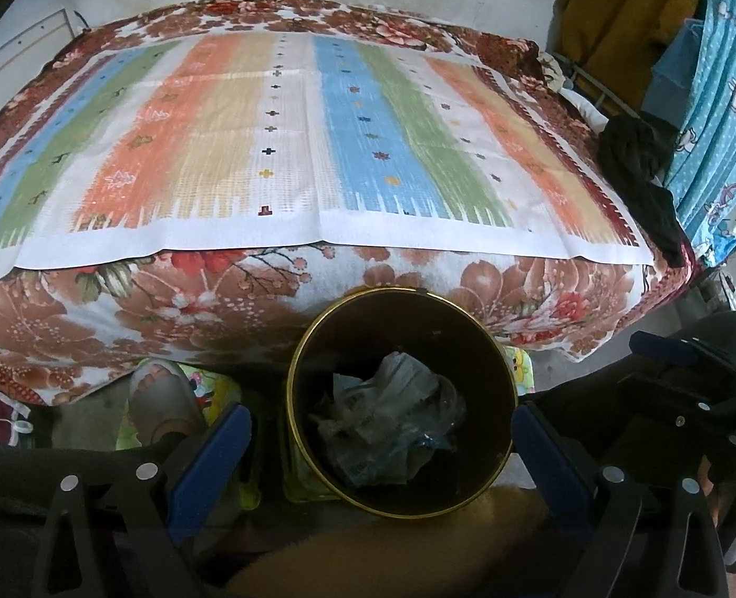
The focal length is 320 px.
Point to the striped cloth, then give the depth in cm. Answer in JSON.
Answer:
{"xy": [297, 127], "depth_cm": 39.6}

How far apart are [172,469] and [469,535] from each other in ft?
1.054

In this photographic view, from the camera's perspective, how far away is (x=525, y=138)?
0.605 meters

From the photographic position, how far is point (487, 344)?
35.7 cm

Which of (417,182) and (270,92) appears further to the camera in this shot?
(270,92)

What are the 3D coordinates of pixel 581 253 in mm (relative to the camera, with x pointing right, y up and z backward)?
(330, 76, -420)

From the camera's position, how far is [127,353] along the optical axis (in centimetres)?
36.1

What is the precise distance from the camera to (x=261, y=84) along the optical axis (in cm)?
46.1

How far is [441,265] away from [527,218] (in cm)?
18.2

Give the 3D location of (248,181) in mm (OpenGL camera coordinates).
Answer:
(-128, 127, -314)

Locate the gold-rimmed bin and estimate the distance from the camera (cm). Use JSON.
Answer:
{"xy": [323, 332], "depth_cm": 34.0}

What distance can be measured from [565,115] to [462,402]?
108.2cm

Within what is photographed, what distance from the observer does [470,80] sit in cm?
76.9

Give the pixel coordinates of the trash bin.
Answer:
[297, 390]

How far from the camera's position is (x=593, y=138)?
0.792 meters

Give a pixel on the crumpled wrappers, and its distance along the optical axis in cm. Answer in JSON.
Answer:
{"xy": [392, 416], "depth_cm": 39.8}

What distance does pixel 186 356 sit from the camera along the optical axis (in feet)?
1.336

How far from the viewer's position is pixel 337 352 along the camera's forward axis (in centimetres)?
42.9

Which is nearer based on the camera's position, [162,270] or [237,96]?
[162,270]

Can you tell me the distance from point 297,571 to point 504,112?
0.948 m
